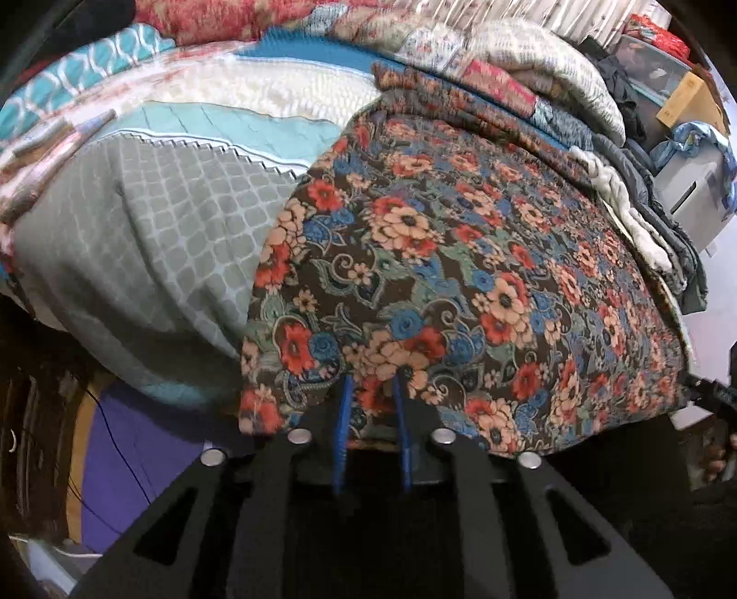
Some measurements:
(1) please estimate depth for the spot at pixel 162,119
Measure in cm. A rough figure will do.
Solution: 15 cm
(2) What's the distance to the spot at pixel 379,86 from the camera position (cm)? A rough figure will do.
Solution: 33 cm
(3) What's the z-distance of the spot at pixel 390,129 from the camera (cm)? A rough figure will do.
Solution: 24 cm
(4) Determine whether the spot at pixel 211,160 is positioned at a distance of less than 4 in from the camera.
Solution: No
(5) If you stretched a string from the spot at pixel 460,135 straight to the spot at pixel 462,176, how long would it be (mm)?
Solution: 135 mm
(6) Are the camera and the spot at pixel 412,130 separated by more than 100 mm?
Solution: Yes
